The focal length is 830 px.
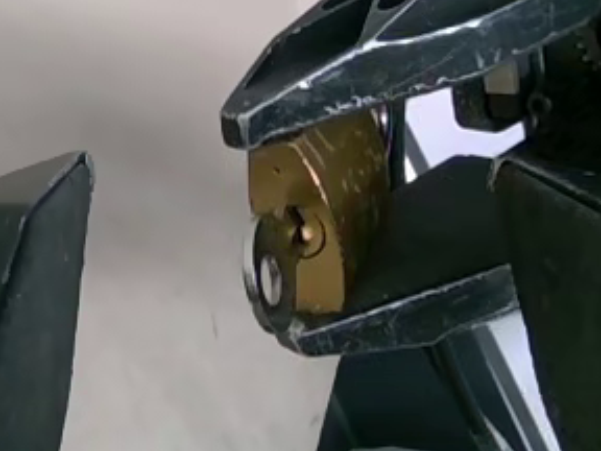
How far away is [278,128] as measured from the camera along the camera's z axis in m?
0.10

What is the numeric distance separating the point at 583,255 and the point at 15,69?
0.770 ft

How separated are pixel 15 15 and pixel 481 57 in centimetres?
22.9

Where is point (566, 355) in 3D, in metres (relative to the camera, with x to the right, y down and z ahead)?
(0.027, 0.013, 0.088)

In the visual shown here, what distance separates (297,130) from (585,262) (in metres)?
0.04

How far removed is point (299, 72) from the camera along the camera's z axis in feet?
0.31

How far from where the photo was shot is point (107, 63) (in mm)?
320

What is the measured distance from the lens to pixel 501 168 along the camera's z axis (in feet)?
0.34

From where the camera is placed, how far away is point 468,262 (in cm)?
11.5

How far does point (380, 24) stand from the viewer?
0.311 feet

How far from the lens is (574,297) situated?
8.6 centimetres

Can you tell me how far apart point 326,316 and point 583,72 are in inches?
2.13

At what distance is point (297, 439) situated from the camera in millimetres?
341

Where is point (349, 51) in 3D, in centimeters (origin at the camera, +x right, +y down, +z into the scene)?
(0.5, -2.0, 9.3)

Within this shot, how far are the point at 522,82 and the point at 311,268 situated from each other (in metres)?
0.05

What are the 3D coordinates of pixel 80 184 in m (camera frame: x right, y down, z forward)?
(-0.028, -0.005, 0.104)

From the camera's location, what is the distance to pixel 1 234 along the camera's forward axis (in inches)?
2.93
